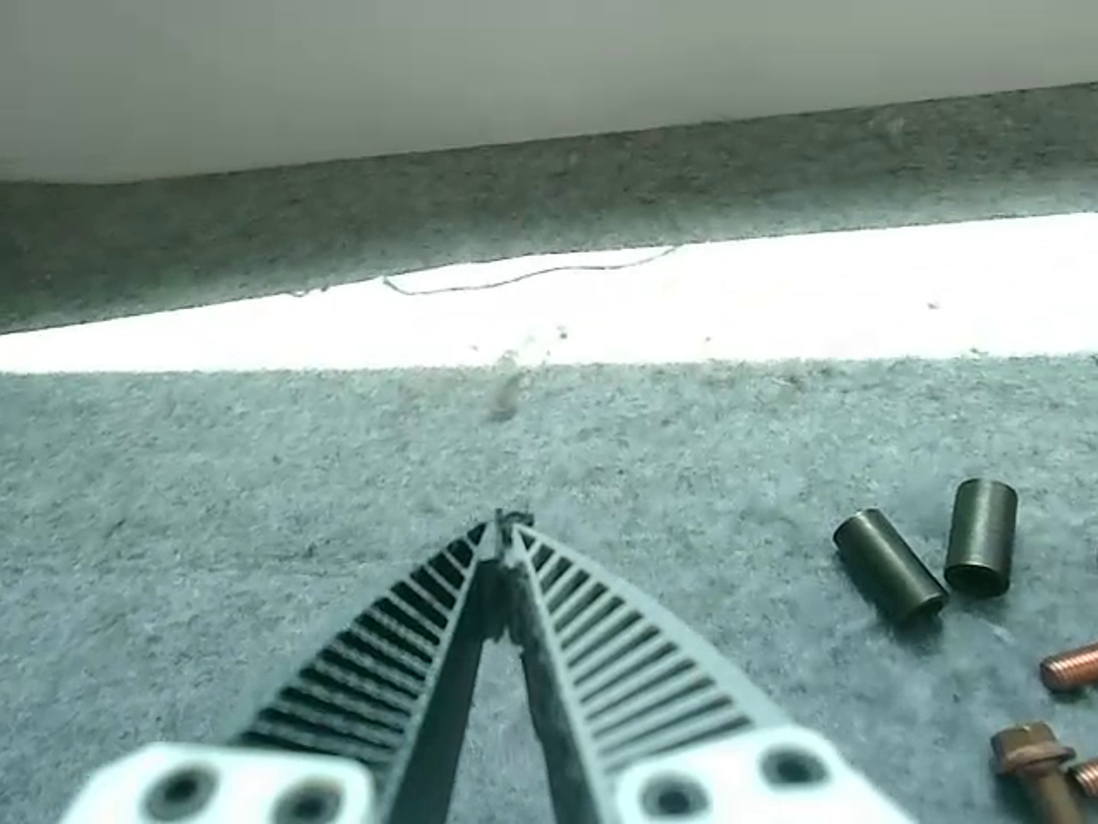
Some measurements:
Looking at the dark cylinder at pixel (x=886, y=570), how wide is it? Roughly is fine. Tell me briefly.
Looks like 2 centimetres.
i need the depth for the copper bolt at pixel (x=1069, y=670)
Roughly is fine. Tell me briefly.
22 centimetres from the camera.
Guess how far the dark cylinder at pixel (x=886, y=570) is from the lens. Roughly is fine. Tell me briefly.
24 centimetres from the camera.
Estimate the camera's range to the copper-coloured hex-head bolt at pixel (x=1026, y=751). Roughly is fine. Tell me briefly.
Depth: 20 centimetres.
